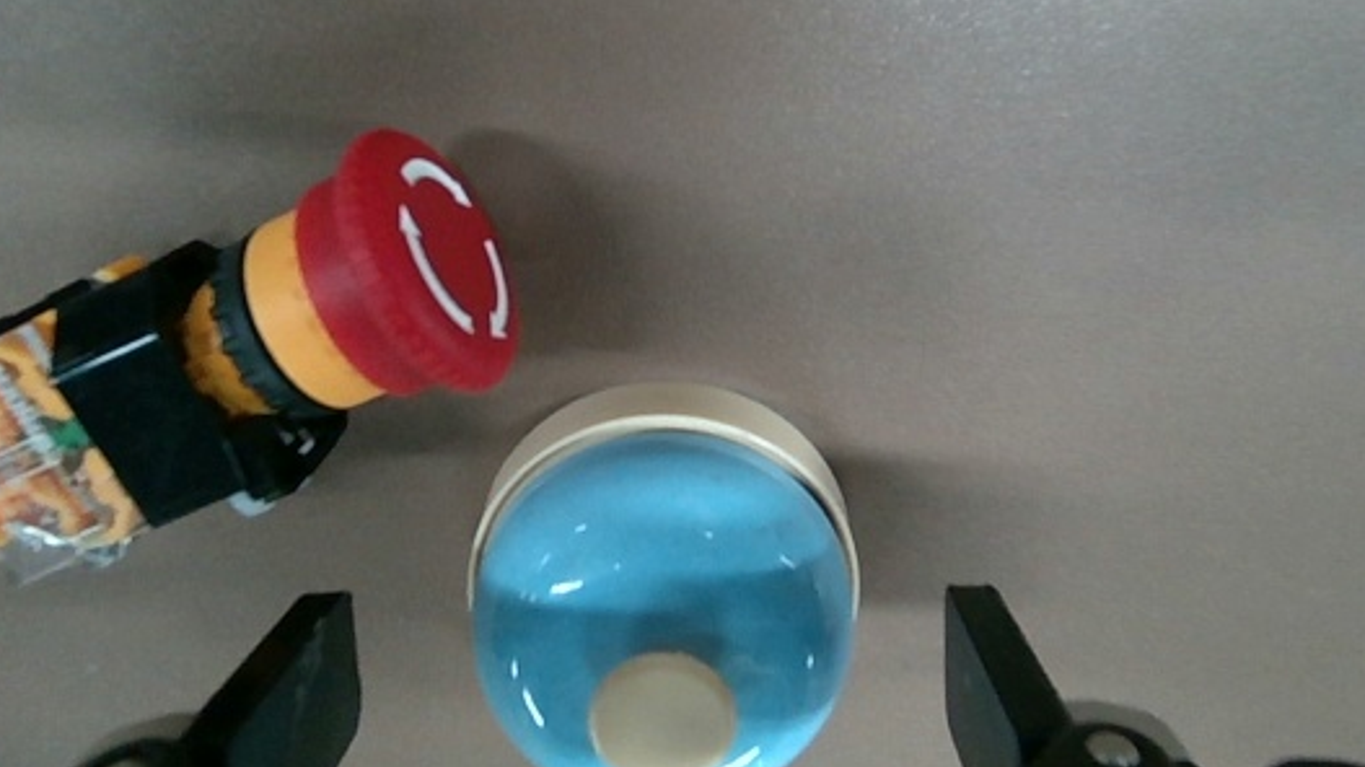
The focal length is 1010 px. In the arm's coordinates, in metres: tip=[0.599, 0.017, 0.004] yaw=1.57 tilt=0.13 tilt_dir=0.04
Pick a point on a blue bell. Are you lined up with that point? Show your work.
Blue bell: at (664, 628)
Spot straight below the gripper: (649, 607)
Error right in the image: about 0.003 m
Error up in the image: about 0.013 m (measured in the arm's xy plane; from this camera angle, the point appears below the landing spot)
Image right, in the arm's axes = (cos(yaw), sin(yaw)) = (cos(1.57), sin(1.57)) = (0.001, 1.000)
Image up, in the arm's axes = (-sin(yaw), cos(yaw)) = (-1.000, 0.001)
Move = error right * image right + error up * image up = 0.003 * (0.001, 1.000) + 0.013 * (-1.000, 0.001) = (-0.013, 0.003) m
Goal = tip + move = (0.599, 0.017) + (-0.013, 0.003) = (0.586, 0.020) m
Distance to move = sqrt((-0.013)^2 + 0.003^2) = 0.013 m
Lined up (within 0.02 m)? 0.013 < 0.02, so yes
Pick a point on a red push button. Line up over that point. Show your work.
Red push button: at (415, 268)
Spot straight below the gripper: (649, 607)
Error right in the image: about -0.027 m
Error up in the image: about 0.063 m
Image right, in the arm's axes = (cos(yaw), sin(yaw)) = (cos(1.57), sin(1.57)) = (0.001, 1.000)
Image up, in the arm's axes = (-sin(yaw), cos(yaw)) = (-1.000, 0.001)
Move = error right * image right + error up * image up = -0.027 * (0.001, 1.000) + 0.063 * (-1.000, 0.001) = (-0.063, -0.027) m
Goal = tip + move = (0.599, 0.017) + (-0.063, -0.027) = (0.536, -0.010) m
Distance to move = sqrt((-0.063)^2 + (-0.027)^2) = 0.069 m
Lined up before the move (within 0.02 m)? 0.069 >= 0.02, so no
